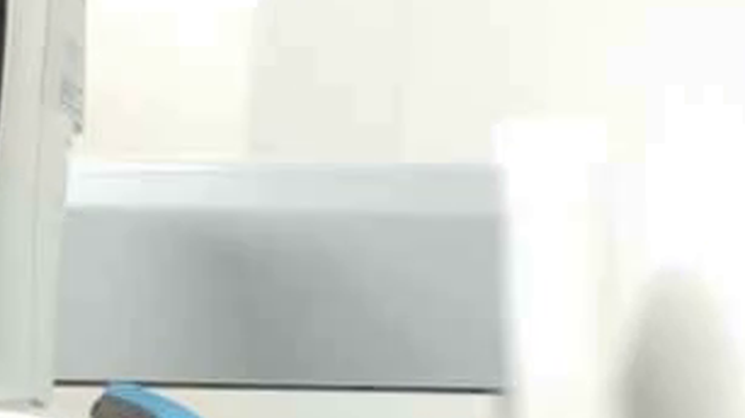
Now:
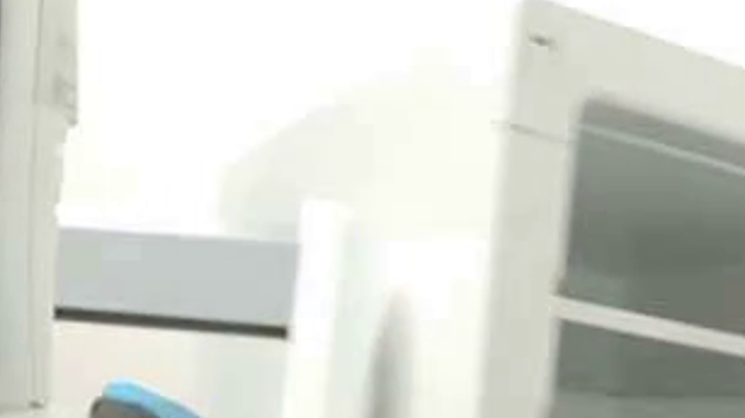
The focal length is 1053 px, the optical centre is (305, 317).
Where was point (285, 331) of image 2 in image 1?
[495, 376]
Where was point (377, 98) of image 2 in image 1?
out of view
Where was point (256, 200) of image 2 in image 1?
[328, 54]
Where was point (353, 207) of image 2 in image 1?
[544, 83]
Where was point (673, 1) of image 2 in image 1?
out of view
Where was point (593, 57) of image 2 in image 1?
out of view
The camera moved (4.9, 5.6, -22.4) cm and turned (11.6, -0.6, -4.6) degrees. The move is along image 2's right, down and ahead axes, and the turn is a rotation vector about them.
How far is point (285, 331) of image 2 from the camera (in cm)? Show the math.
Same point in image 1: (495, 376)
Lens distortion: small
Corrected for the turn = (495, 376) rotated by (-11.6, 0.6, 4.6) degrees = (499, 612)
Disparity in y = 612 - 331 = 281 px
Pixels from centre = 612 - 317 = 295 px
Depth = (focal length × move down - pixels from centre × move ahead) / disparity = (1053 × 5.6 - 295 × (-22.4)) / 281 = (5896.8 - (-6608)) / 281 = 12504.8 / 281 = 44.5 cm
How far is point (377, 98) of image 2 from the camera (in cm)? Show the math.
Same point in image 1: out of view, so can't triangulate
Depth by eye ≈ 52.5 cm
